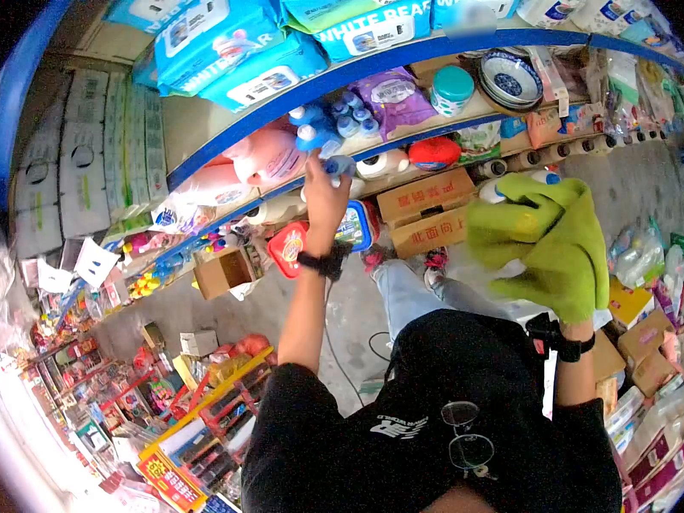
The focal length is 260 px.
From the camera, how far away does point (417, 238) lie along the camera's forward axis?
101.4 centimetres

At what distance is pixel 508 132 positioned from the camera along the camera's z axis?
86.2 centimetres

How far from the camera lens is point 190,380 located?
155.9 cm

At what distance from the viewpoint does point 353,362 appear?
4.901ft

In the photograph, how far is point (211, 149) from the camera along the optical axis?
1.299ft

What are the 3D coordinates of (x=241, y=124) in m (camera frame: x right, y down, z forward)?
(-0.168, -0.219, 0.373)

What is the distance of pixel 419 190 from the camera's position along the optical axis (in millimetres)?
955

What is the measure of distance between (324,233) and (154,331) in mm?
2484

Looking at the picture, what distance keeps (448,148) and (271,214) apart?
0.750 meters

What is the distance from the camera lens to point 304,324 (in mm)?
408

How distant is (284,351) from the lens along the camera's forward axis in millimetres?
406

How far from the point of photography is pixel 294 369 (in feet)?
1.232

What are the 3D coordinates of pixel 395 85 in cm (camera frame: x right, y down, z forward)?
(13.3, -44.6, 56.4)

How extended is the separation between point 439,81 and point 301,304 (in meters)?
0.551

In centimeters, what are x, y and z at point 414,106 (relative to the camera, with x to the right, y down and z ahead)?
(18.6, -39.9, 59.4)

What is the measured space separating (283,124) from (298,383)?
0.539 metres

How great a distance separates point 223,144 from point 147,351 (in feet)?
8.039

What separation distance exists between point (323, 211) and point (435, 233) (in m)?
0.710
